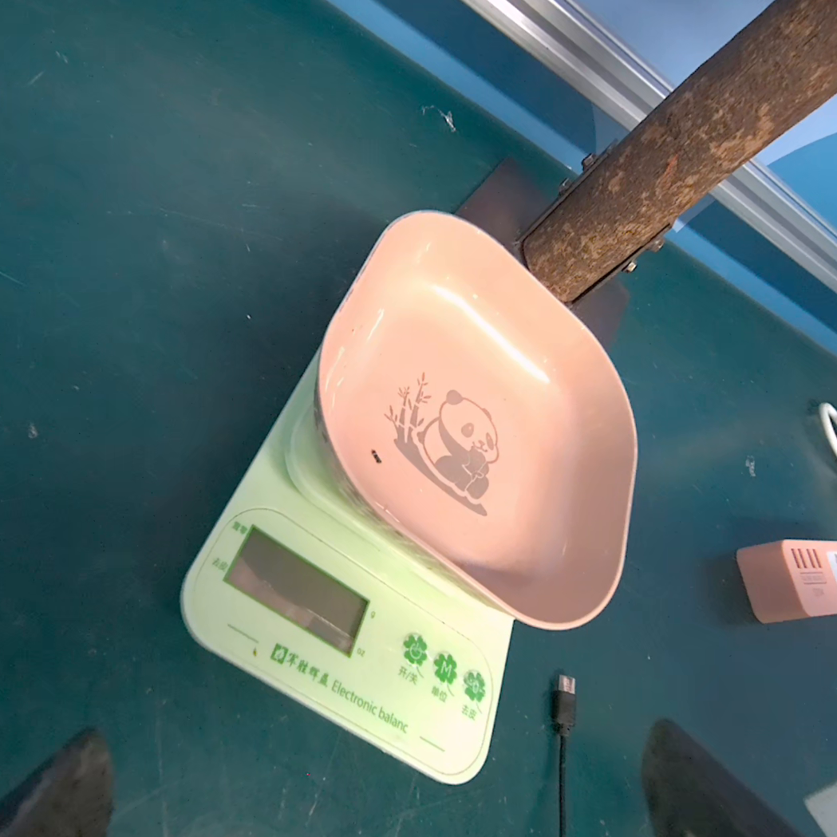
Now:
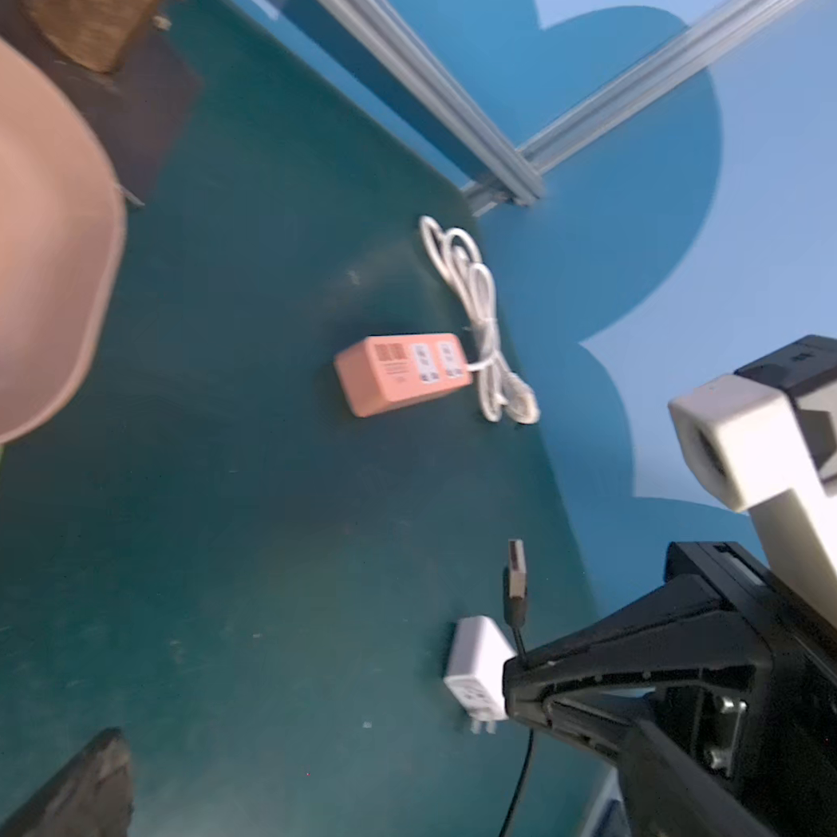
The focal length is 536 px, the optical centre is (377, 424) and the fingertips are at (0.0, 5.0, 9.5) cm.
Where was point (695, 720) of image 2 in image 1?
out of view
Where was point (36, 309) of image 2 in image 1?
[566, 507]
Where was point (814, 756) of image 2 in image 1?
out of view
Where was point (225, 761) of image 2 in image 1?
out of view
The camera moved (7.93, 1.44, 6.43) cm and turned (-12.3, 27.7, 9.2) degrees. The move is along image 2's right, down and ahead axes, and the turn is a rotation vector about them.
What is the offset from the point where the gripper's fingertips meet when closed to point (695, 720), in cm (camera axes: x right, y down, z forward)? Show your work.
In image 1: out of view, so can't triangulate
Depth by eye ≈ 17.0 cm
Right of the camera ≈ 10.1 cm
Down from the camera ≈ 8.7 cm
Offset = (right, down, depth) − fingertips = (10.1, 8.7, 17.0) − (0.0, 5.0, 9.5) = (10.1, 3.7, 7.5) cm
Would the fingertips close on that exact spot? no
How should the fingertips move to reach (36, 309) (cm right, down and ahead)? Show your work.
In image 1: (566, 507)
Lens distortion: small
Corrected for the turn = (566, 507) rotated by (12.3, -27.7, -9.2) degrees = (300, 379)
Shift in x = 300 − 36 = 264 px
Pixels from centre = 300 − 377 = -77 px
Depth = (focal length × move right − pixels from centre × move ahead) / shift = (536 × 7.93 − (-77) × 6.43) / 264 = (4250.48 − (-495.11)) / 264 = 4745.59 / 264 = 18.0 cm
Right of the camera ≈ -11.5 cm
Down from the camera ≈ -3.6 cm
Offset = (right, down, depth) − fingertips = (-11.5, -3.6, 18.0) − (0.0, 5.0, 9.5) = (-11.5, -8.6, 8.5) cm
Would the fingertips close on that exact spot? no
